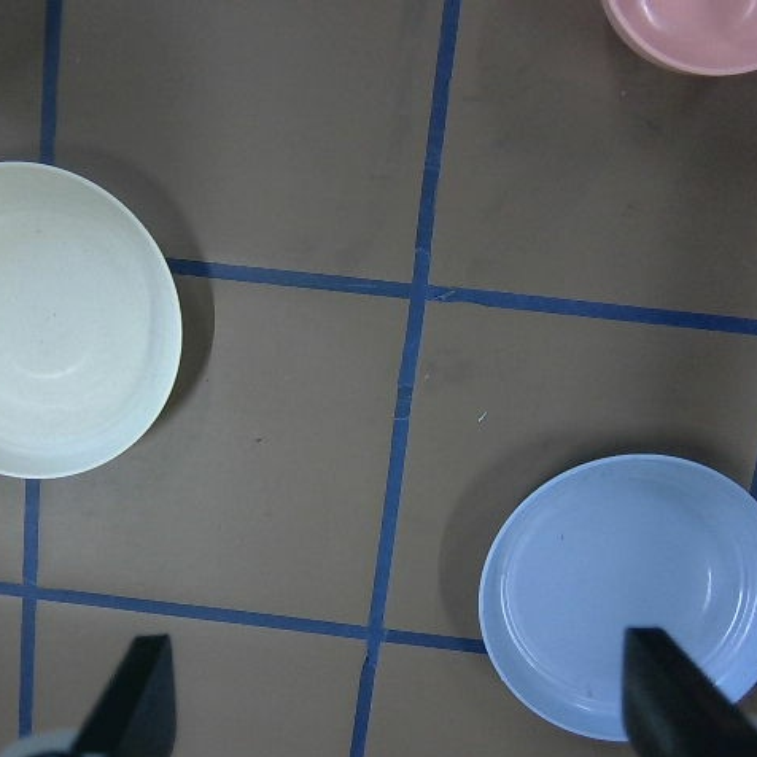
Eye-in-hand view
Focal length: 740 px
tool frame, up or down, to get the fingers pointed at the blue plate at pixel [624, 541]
down

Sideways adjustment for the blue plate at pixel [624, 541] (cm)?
17.8 centimeters right

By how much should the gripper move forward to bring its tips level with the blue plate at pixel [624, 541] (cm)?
about 32.8 centimeters

